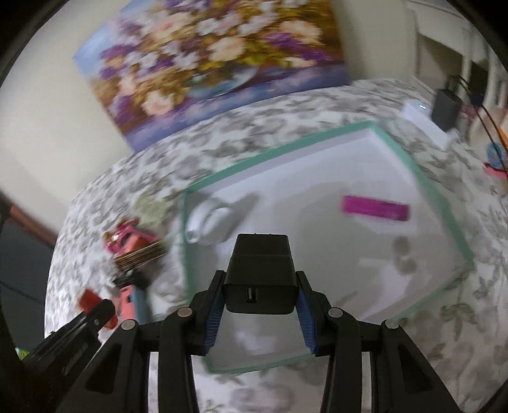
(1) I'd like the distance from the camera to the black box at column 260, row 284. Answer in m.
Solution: The black box at column 260, row 284 sits about 0.097m away.
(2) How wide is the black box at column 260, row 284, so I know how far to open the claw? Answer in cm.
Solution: I'd estimate 3.7cm.
